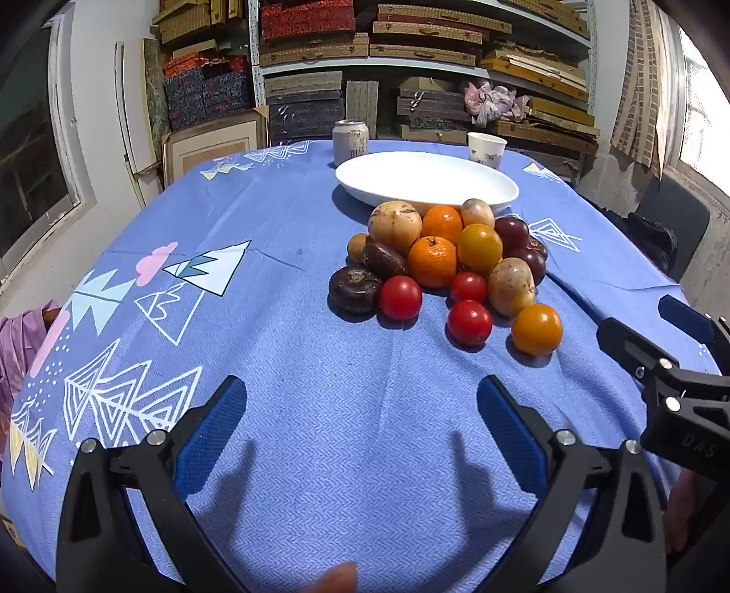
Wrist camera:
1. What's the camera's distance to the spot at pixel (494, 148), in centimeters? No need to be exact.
39 cm
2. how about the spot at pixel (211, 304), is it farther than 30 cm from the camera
No
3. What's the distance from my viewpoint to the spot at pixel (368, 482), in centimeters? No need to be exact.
12 cm
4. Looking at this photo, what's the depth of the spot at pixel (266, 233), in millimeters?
306 mm
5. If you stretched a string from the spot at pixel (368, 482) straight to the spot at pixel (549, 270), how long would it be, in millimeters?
262 mm
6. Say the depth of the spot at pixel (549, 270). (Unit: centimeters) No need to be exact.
24 cm
